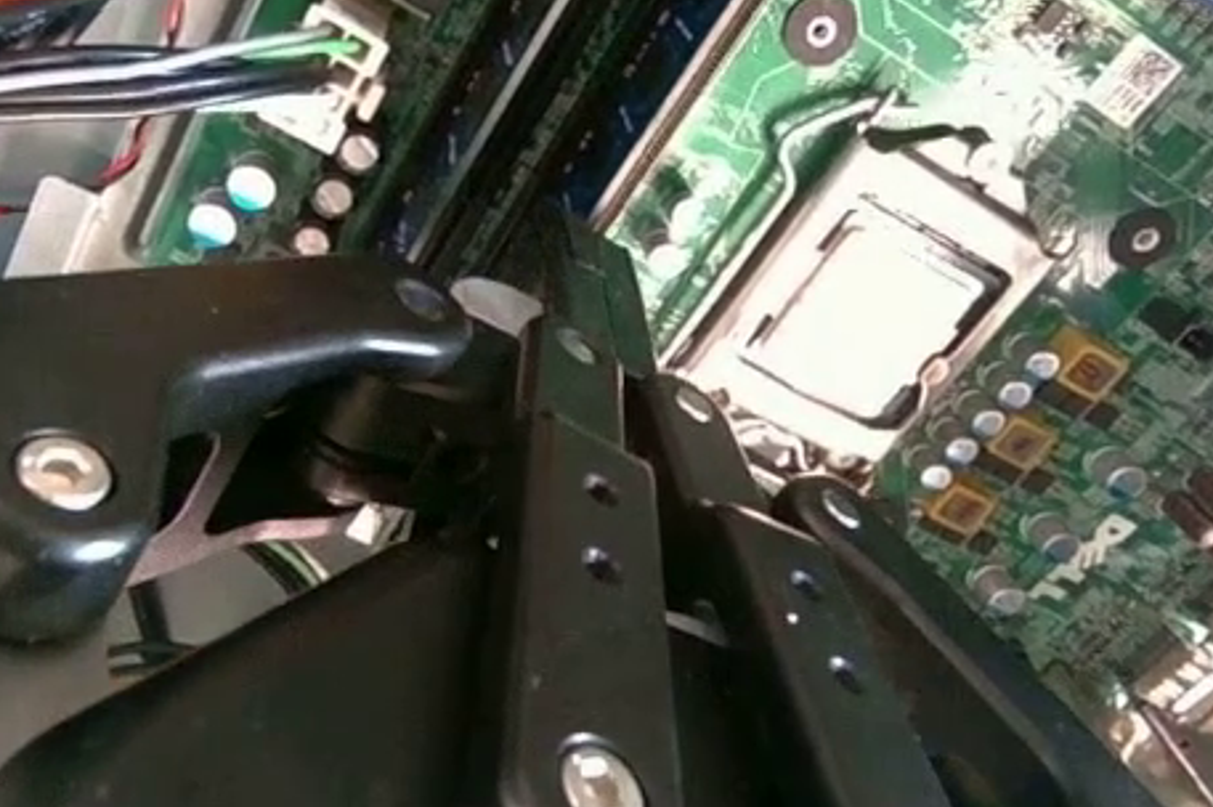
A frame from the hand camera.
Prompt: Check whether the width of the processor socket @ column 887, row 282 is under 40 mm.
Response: No

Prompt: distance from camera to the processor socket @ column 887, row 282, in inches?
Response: 7.3 in

